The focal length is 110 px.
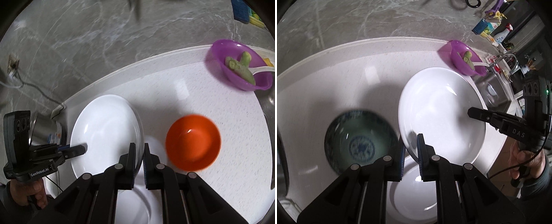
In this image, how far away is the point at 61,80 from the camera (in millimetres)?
356

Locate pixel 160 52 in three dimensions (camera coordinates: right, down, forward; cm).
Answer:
(7.6, -21.1, 28.0)

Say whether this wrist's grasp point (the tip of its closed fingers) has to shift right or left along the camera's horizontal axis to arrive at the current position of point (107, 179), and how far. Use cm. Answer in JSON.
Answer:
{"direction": "left", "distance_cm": 2.2}

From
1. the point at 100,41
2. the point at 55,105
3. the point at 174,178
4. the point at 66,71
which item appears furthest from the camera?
the point at 55,105

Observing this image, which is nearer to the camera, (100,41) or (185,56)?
(100,41)

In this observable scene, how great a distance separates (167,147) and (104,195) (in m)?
0.156

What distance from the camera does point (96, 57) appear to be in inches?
11.32

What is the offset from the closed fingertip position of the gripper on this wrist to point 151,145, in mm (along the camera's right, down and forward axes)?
(34, 30, 123)

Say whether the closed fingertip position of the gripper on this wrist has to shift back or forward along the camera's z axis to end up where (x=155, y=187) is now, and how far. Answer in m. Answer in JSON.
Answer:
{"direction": "back", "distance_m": 0.063}

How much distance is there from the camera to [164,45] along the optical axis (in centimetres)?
25.4

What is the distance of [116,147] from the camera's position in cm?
16.5

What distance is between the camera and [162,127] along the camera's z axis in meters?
0.258

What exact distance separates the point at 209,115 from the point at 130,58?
0.288 meters

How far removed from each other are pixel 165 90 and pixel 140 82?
0.105 m

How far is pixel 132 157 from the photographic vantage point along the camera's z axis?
96mm

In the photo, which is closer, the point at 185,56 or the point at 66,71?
the point at 185,56

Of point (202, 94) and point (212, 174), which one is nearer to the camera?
point (212, 174)

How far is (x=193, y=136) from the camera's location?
20.8 centimetres

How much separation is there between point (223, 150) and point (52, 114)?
90.3cm

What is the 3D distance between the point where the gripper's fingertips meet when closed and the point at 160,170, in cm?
5.8

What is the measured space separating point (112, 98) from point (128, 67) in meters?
0.229

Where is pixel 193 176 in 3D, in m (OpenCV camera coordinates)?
(0.043, 0.044, 0.063)

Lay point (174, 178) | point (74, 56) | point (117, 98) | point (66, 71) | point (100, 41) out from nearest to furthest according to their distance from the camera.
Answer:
point (174, 178), point (117, 98), point (100, 41), point (74, 56), point (66, 71)

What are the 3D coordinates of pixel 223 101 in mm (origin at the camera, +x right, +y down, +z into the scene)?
(225, -45, 203)

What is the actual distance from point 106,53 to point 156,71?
0.180 m

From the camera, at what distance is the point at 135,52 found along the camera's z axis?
0.283 m

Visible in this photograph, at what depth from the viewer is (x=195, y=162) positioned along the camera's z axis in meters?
0.185
